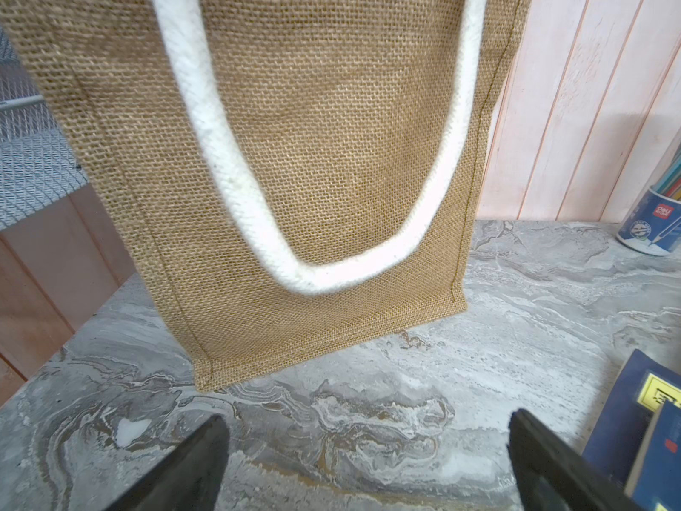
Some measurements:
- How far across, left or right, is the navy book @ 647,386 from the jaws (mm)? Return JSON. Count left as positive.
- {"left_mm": -211}
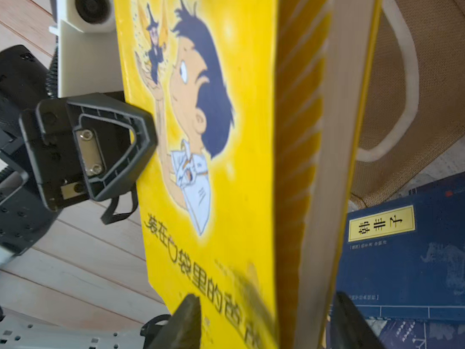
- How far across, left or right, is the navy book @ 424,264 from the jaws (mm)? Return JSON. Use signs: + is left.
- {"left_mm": -160}
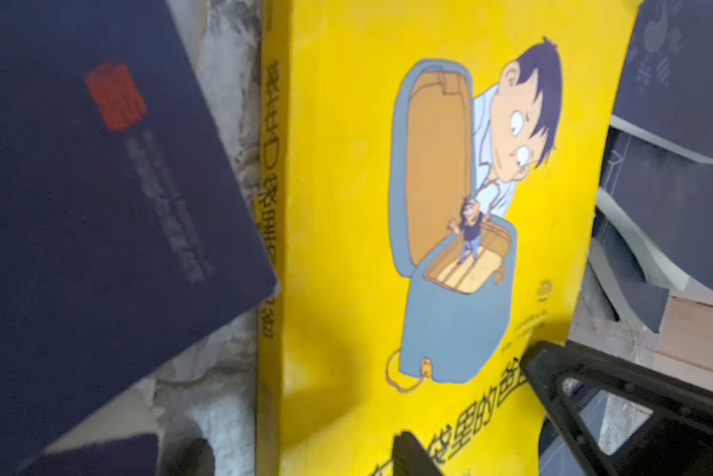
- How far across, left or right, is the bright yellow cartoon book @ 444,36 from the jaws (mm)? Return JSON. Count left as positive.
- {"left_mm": -35}
